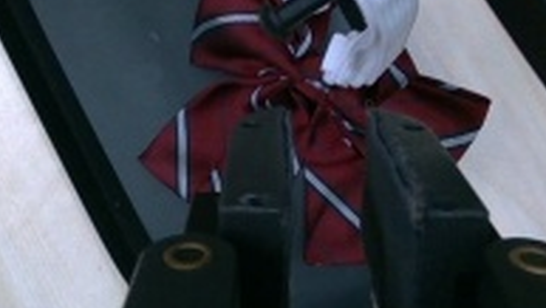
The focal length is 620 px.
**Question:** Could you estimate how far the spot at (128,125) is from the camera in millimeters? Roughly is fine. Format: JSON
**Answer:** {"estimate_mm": 293}

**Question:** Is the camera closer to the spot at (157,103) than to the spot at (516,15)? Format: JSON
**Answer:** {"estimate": false}

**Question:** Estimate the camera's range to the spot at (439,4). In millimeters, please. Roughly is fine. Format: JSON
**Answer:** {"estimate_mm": 296}

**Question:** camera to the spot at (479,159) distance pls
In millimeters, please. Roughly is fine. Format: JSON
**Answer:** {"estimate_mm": 296}

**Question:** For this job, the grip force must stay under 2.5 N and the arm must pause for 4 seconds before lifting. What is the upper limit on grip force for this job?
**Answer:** The grip force must stay under 2.5 N.

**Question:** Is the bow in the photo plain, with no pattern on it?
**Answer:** No, it has stripes.

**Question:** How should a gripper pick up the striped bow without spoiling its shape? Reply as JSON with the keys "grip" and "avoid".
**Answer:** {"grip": "pinch gently at the central knot", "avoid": "pulling on the loops or tails"}

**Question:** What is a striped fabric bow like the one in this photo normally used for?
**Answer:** It is normally worn as a decorative accessory, often at the collar of a shirt or uniform.

